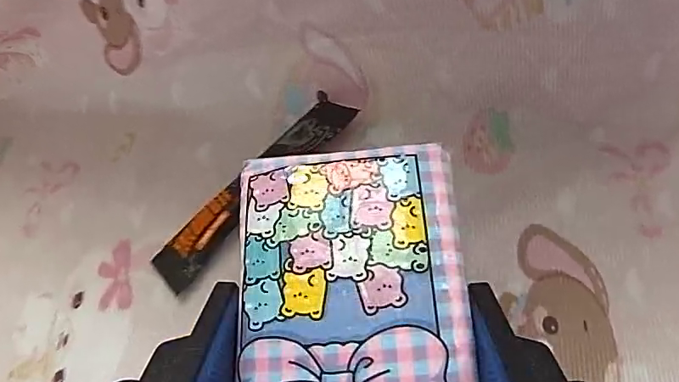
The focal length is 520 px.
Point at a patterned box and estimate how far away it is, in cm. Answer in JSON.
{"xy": [355, 356], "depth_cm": 9.9}
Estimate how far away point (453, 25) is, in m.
0.182
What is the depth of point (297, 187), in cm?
12.3
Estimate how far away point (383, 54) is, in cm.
20.0
